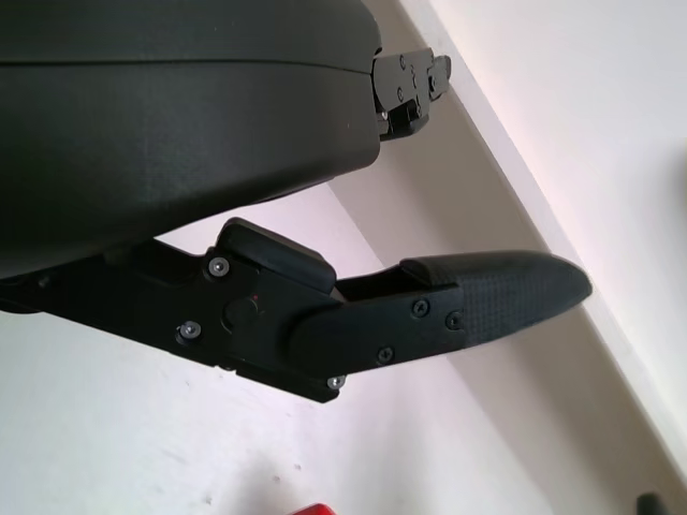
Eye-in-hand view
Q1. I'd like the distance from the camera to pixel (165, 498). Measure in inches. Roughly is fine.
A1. 7

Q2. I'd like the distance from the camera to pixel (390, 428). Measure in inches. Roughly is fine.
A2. 13

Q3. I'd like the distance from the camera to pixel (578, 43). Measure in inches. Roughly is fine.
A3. 18

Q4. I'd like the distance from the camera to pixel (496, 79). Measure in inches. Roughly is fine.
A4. 18

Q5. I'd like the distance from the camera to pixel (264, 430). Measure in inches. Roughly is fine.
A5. 9

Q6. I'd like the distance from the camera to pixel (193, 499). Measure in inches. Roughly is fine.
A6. 7

